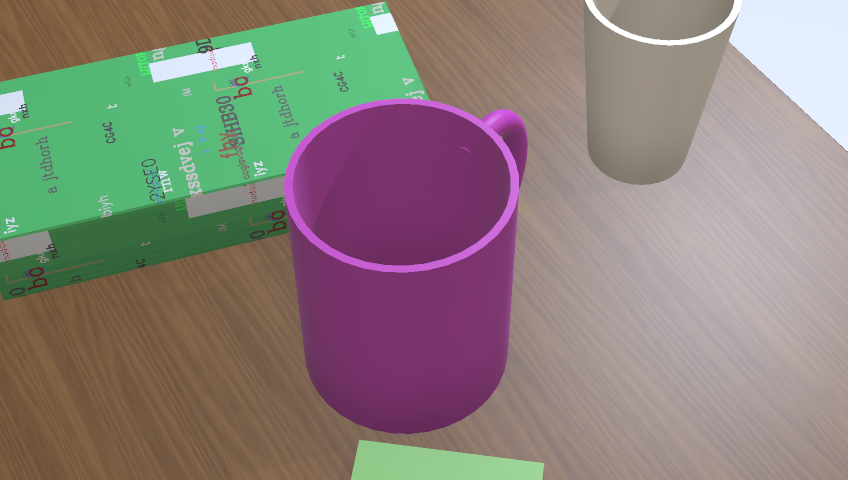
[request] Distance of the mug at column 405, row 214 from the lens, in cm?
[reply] 56.5cm
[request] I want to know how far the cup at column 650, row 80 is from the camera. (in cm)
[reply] 56.8cm
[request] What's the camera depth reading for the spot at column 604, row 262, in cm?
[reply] 59.8cm
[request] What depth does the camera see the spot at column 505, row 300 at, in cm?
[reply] 51.8cm
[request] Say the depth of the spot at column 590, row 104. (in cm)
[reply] 60.8cm
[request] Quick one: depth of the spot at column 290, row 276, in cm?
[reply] 59.4cm
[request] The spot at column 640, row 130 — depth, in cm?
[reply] 59.5cm
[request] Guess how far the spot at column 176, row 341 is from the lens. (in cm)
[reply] 57.3cm
